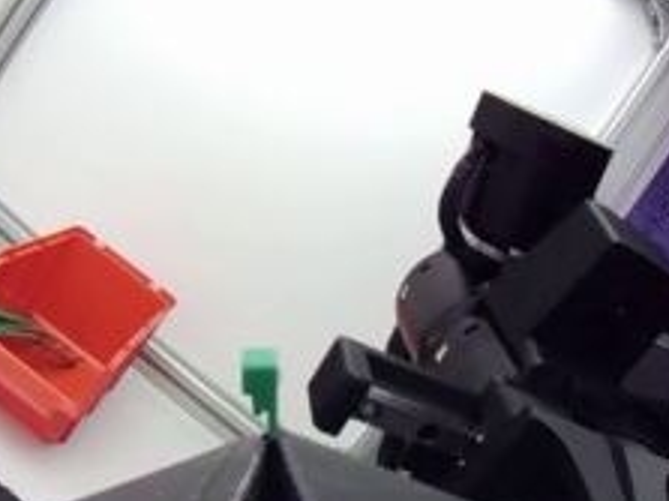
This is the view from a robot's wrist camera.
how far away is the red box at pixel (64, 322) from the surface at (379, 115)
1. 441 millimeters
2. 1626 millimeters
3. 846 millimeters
1.
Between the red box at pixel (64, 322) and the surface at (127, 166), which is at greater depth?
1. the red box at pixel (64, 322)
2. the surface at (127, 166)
2.
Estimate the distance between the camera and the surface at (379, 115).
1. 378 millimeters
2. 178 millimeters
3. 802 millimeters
3.
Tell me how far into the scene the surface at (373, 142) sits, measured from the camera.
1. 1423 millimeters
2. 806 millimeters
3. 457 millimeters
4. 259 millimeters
2.
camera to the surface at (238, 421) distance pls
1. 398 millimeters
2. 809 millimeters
2.
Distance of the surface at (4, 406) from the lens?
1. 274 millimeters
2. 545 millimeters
2.
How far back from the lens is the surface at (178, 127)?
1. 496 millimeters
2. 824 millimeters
2.
